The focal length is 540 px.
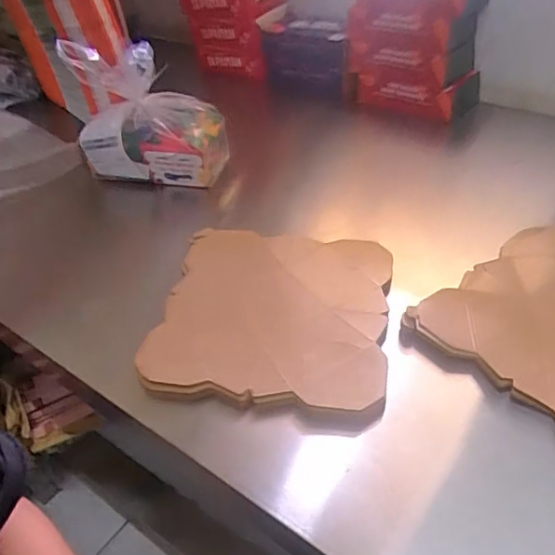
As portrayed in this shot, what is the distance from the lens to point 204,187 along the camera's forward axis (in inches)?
31.94

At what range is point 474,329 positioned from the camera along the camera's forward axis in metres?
0.521

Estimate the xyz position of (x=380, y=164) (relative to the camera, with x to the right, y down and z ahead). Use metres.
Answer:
(0.210, -0.231, 1.101)

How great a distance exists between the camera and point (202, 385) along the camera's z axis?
51.3cm

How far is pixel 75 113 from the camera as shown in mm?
1060

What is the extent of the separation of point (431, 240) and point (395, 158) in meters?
0.230

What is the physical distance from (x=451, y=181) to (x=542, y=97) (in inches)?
8.78

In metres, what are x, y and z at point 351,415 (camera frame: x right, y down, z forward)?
(0.067, 0.124, 0.485)

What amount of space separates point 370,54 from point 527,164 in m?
0.359

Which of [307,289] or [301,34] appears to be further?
[301,34]

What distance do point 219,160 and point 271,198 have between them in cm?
50.9

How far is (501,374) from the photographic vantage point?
0.487 meters

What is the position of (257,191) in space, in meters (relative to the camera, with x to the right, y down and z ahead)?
(-0.049, -0.213, 1.332)

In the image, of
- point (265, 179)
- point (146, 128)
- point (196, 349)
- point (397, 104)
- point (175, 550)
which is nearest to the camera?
point (196, 349)

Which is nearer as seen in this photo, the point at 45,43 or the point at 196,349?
the point at 196,349

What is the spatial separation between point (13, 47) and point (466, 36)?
99.8 cm

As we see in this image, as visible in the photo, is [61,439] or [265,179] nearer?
[61,439]

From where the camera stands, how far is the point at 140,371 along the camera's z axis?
535 mm

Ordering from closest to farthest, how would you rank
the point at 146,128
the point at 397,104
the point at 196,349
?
the point at 196,349
the point at 146,128
the point at 397,104

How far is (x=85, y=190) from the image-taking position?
896 millimetres

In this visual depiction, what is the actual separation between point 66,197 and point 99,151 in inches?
5.30

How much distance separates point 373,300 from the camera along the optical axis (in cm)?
57.9

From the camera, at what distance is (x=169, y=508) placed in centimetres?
108.5
